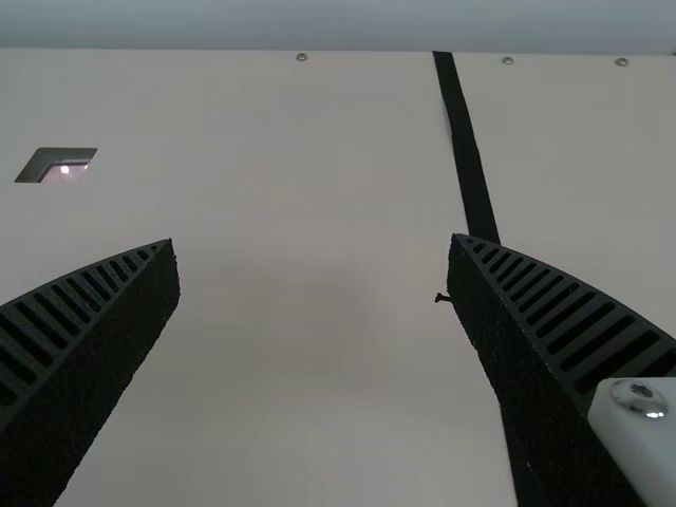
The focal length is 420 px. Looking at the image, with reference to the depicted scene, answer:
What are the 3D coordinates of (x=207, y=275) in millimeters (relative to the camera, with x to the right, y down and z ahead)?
(-103, 17, 325)

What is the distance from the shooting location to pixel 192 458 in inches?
9.68

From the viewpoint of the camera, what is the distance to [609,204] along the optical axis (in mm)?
368

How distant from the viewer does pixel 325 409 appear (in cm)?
26.3

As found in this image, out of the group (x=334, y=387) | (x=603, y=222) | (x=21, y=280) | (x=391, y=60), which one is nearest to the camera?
(x=334, y=387)

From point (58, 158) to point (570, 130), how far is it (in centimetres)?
52.5

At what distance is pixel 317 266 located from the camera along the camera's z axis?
0.329 meters

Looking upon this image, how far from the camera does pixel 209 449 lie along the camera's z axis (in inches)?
9.82

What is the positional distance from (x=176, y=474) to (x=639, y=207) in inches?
16.51

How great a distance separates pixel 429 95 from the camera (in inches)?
18.49

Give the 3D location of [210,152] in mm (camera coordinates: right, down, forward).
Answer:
(-128, -100, 413)

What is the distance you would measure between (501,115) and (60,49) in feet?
1.851

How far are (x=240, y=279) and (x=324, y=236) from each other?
0.254ft

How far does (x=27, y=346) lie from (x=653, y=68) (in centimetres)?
66.2

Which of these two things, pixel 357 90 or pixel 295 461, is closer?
pixel 295 461

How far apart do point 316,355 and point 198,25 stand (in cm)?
49.1

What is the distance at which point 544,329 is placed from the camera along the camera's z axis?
0.263ft

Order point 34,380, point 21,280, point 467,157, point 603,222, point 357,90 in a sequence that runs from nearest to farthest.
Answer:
point 34,380, point 21,280, point 603,222, point 467,157, point 357,90

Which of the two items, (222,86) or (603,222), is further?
(222,86)

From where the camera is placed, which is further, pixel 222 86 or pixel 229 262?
pixel 222 86

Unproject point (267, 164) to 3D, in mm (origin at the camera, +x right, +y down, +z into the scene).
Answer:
(-69, -86, 402)

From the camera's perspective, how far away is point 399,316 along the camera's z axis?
0.303 meters

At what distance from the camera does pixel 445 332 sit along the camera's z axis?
0.295 metres
